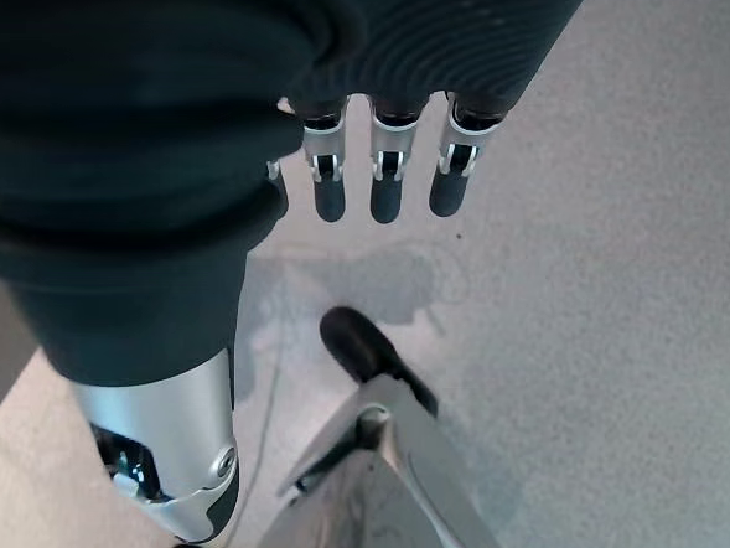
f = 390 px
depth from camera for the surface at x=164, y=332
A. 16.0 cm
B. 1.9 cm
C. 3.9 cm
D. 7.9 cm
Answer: D.
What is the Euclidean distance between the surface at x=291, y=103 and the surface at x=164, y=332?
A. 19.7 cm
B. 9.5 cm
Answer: B.
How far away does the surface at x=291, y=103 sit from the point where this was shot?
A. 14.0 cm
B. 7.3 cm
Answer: A.
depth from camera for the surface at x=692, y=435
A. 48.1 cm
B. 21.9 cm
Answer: A.
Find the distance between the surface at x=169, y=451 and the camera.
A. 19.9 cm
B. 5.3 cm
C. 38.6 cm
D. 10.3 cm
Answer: D.
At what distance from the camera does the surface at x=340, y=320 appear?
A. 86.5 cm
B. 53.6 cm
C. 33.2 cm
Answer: B.
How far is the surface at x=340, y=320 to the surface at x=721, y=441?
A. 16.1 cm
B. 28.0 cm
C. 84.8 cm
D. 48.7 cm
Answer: D.
